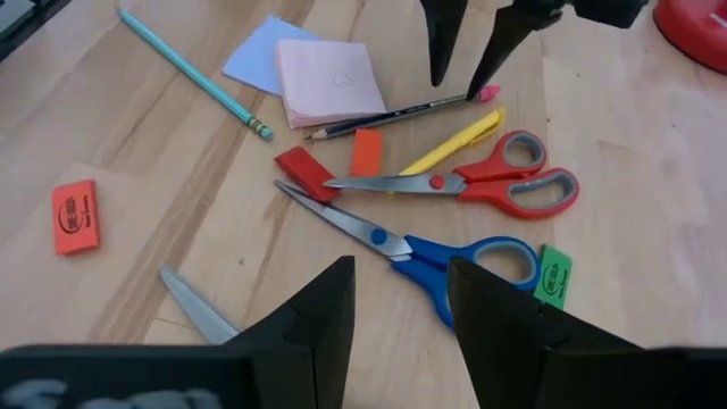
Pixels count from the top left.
- Which side edge of the frame is the red block eraser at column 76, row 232 closest to: left or right?
- Left.
- In the camera's view, should the gripper head left or right to get from the red block eraser to the blue-handled scissors?
- Right.
